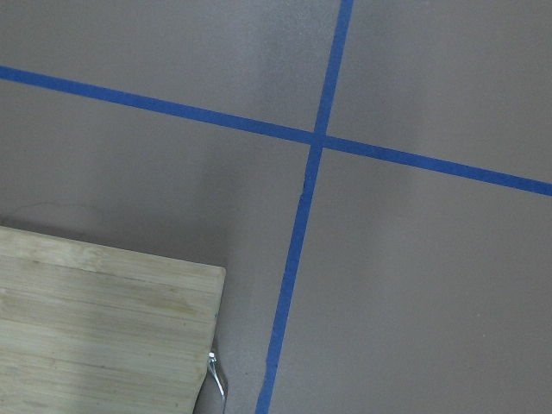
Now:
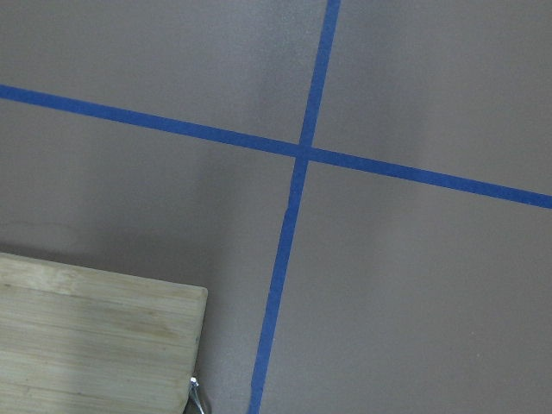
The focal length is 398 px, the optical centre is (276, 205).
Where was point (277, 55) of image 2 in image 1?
[293, 47]
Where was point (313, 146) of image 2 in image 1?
[327, 134]
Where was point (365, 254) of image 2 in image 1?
[375, 237]
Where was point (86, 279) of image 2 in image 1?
[111, 257]
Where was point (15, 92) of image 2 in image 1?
[43, 79]
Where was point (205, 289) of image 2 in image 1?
[223, 268]
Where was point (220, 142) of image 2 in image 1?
[238, 129]
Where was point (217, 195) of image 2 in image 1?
[235, 179]
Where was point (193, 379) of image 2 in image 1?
[211, 355]
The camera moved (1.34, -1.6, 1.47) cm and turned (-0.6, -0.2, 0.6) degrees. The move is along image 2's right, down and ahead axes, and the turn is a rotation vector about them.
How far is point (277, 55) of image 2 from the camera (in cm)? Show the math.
Match in image 1: (293, 47)
Lens distortion: small
With the camera's turn undone = (293, 47) rotated by (0.6, 0.2, -0.6) degrees = (293, 42)
Disparity in x = 293 - 277 = 16 px
Pixels from centre = 293 - 276 = 17 px
Depth = (focal length * move right - pixels from centre * move ahead) / disparity = (398 * 1.34 - 17 * 1.47) / 16 = (533.32 - 24.99) / 16 = 508.33 / 16 = 31.8 cm
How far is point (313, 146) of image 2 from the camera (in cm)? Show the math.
Match in image 1: (327, 134)
Lens distortion: small
With the camera's turn undone = (327, 134) rotated by (0.6, 0.2, -0.6) degrees = (328, 129)
Disparity in y = 129 - 146 = -17 px
Pixels from centre = 129 - 205 = -76 px
Depth = (focal length * move down - pixels from centre * move ahead) / disparity = (398 * (-1.6) - (-76) * 1.47) / (-17) = (-636.8 - (-111.72)) / (-17) = -525.08 / (-17) = 30.9 cm
